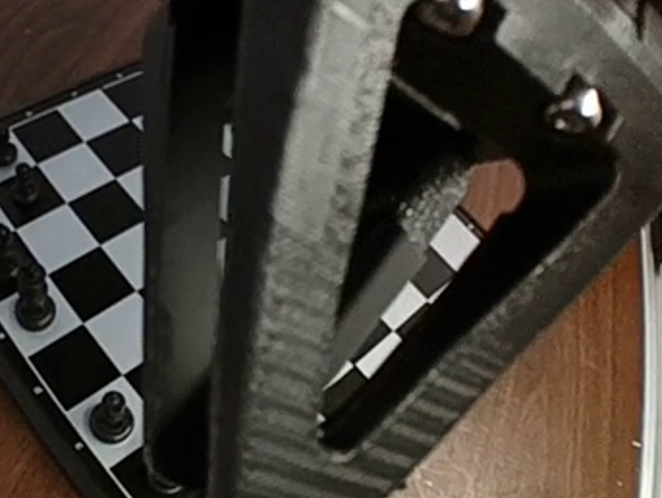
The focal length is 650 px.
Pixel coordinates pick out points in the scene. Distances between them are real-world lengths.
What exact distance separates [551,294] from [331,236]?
0.03m

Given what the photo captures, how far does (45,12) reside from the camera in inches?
16.28

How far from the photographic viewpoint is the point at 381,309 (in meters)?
0.11

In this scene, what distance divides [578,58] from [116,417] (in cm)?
24.5

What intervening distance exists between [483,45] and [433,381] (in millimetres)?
37

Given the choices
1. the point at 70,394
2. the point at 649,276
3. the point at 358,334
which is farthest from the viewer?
the point at 649,276

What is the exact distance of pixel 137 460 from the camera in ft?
0.85

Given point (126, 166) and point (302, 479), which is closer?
point (302, 479)

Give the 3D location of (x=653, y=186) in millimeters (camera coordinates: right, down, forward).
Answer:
(42, -8, 77)

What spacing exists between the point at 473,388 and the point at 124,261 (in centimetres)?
26.5

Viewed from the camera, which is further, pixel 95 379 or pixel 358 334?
pixel 95 379

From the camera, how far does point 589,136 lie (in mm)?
72

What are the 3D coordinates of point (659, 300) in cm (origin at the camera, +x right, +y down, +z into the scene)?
(25.2, 4.0, 45.7)

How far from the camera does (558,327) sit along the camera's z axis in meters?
0.41

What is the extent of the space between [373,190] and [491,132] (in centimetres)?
3.7

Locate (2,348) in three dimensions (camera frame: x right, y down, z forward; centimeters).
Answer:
(-14.8, 4.6, 26.6)

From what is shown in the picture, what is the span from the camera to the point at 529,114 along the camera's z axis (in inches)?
2.88

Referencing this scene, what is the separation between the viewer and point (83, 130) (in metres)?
0.35

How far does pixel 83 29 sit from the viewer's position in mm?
416

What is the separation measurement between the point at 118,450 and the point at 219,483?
0.720 ft

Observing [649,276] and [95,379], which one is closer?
[95,379]

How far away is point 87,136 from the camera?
34.6 cm

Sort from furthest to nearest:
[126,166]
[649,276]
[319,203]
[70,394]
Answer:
[649,276], [126,166], [70,394], [319,203]
